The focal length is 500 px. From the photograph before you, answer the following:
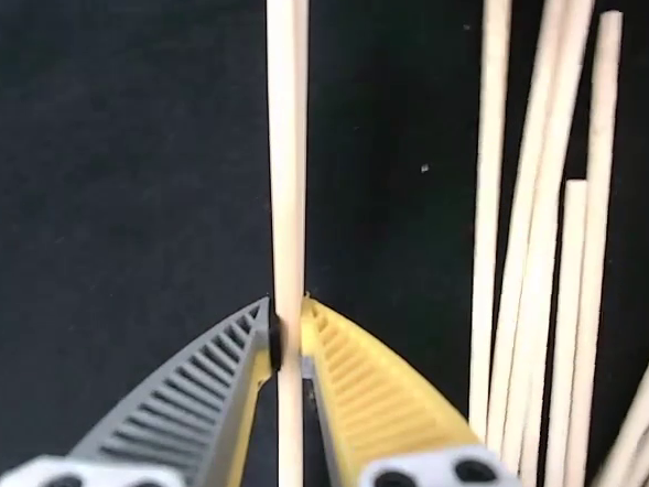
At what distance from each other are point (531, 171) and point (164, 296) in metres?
0.114

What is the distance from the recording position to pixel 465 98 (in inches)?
5.41

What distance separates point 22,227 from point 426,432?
0.421 ft

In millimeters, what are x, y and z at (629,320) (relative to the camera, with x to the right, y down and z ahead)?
(93, 23, 157)

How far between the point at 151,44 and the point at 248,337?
3.30 inches

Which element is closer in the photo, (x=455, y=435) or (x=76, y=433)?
(x=455, y=435)

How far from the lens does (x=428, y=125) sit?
0.457ft

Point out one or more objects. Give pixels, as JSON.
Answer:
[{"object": "single chopstick", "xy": [288, 142]}]

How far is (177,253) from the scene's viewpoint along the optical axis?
14.9cm

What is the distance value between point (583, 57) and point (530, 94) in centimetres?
1.7

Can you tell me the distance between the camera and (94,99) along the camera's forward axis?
137mm

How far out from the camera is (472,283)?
0.153 metres

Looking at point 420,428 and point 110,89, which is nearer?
point 420,428

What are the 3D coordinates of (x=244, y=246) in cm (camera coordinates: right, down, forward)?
(-2.4, 0.1, 14.9)

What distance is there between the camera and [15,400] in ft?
0.533

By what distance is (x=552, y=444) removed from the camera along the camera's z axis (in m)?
0.167

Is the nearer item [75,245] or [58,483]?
[58,483]

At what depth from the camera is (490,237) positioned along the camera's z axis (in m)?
0.148
